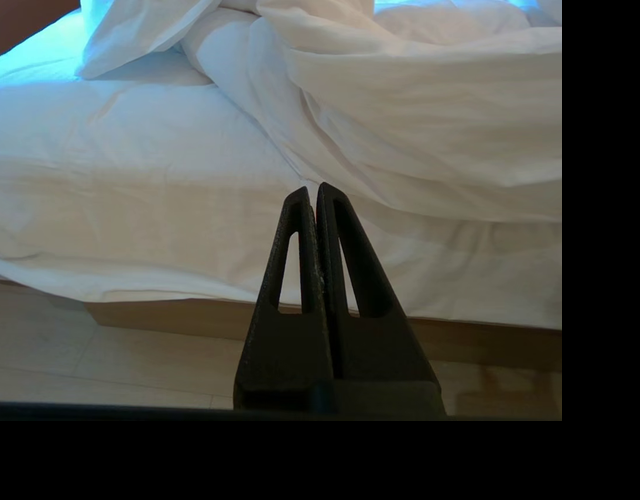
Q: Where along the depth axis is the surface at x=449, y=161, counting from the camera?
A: 12.9 in
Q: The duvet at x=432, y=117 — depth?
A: 12.0 in
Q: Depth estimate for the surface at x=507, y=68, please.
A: 10.3 in
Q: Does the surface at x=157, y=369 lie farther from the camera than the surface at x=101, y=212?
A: Yep
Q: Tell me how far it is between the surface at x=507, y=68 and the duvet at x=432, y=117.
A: 2.4 in
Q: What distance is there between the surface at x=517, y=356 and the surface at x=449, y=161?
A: 26.3 in
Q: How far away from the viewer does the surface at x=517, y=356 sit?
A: 30.9 in
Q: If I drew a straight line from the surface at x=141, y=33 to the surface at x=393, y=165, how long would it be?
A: 17.1 in
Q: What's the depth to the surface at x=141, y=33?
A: 22.6 in
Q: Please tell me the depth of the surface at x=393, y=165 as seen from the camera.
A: 14.9 in
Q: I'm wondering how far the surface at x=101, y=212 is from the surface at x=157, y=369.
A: 17.9 in
